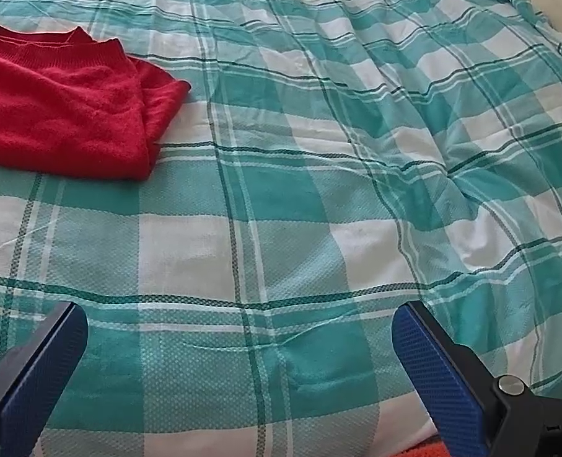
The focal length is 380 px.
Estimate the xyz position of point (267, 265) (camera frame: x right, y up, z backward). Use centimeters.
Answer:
(-1.0, -3.0, -30.7)

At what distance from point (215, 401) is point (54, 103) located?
0.976 ft

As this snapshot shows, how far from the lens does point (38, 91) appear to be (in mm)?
300

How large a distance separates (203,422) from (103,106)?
0.299 metres

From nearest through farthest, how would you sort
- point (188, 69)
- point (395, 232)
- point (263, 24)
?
point (395, 232), point (188, 69), point (263, 24)

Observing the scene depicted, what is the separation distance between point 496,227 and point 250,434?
35.8 centimetres

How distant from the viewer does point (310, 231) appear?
34.6 cm

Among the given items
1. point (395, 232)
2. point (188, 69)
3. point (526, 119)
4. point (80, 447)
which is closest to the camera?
point (80, 447)

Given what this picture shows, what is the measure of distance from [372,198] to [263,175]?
12.3 cm

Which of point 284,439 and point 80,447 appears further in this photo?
point 284,439

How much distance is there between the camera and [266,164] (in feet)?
1.269

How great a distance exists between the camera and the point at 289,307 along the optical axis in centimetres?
28.9

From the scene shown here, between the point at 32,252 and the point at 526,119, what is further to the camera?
the point at 526,119

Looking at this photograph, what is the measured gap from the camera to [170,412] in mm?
213

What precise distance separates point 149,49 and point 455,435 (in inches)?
20.58

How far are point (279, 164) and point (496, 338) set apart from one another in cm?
29.1

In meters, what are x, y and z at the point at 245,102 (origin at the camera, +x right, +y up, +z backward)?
(-0.042, 0.152, -0.444)

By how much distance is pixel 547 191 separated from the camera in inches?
18.21

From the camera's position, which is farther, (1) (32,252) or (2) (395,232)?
(2) (395,232)

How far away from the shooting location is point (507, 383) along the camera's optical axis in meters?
0.072

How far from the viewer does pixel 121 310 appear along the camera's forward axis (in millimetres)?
236

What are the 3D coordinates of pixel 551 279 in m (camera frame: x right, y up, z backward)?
(0.334, -0.069, -0.381)

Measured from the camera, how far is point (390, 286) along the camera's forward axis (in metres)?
0.335
